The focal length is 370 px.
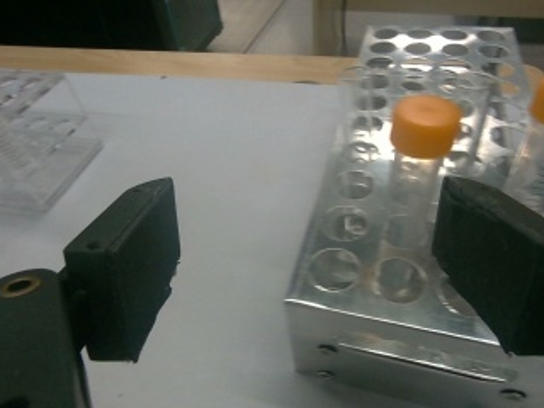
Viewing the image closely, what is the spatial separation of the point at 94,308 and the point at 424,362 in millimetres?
122

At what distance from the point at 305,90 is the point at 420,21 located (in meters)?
2.08

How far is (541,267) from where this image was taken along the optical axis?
0.07 m

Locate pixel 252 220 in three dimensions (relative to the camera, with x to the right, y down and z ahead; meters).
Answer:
(-0.013, 0.011, 0.258)

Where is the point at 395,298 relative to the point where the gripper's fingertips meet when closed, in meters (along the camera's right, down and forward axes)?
(0.032, 0.027, 0.018)

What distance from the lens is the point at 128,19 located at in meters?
1.37

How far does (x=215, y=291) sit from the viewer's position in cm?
22.3

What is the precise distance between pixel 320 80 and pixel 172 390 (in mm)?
344

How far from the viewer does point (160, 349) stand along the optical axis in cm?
20.2

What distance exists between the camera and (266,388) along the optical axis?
0.18m

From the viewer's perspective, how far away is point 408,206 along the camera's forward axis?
0.13 metres

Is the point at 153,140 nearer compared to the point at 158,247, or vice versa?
the point at 158,247

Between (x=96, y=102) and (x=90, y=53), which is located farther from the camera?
(x=90, y=53)

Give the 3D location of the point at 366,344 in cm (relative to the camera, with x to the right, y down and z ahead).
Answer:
(3.6, 5.4, 14.1)

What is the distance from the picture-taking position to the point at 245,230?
253mm

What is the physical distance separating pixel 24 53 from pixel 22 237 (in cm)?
41.3

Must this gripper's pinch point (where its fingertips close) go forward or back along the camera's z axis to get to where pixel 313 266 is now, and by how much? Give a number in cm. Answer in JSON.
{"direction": "forward", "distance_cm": 3.0}

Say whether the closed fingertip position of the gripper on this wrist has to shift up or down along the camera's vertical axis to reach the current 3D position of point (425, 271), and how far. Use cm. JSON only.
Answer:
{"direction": "down", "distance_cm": 1.8}

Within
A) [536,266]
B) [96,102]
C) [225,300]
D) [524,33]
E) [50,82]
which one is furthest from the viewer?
[524,33]

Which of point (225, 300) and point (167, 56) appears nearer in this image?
point (225, 300)

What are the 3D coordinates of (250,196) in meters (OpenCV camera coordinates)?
(-0.016, -0.006, 0.274)

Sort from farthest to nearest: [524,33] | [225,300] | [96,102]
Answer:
[524,33], [96,102], [225,300]

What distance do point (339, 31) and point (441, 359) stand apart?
60.51 inches

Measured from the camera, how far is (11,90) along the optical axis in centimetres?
27.2

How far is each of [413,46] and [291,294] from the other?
0.21m

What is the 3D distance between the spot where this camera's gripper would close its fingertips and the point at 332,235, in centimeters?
4.3

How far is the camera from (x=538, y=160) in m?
0.13
